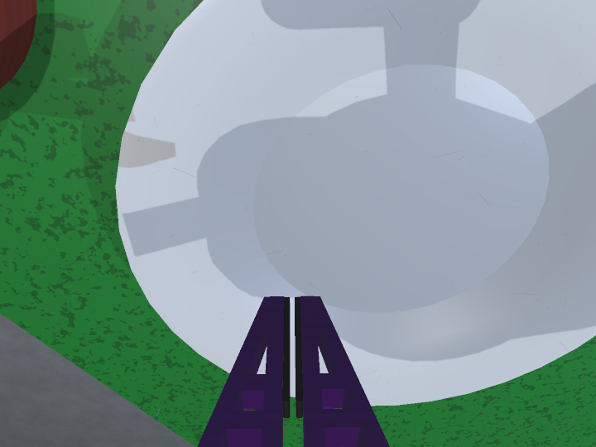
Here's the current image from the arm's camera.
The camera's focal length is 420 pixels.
the plate at column 372, row 183 depth estimate: 0.14 metres
nearer the camera, pixel column 69, row 333 or pixel column 536, row 31: pixel column 536, row 31
proximity winner pixel column 28, row 213 vs pixel column 111, row 341: pixel column 28, row 213
true distance the plate at column 372, row 183 to pixel column 209, row 257: 0.06 metres
pixel column 209, row 257 depth (from camera): 0.15 metres
